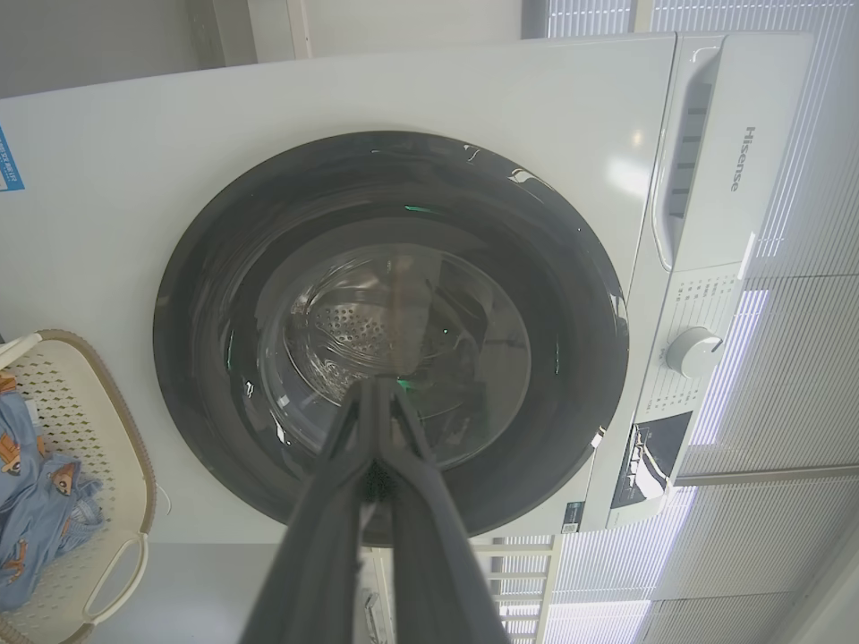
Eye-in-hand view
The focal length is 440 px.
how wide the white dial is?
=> 1.9 inches.
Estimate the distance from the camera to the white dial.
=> 17.1 inches.
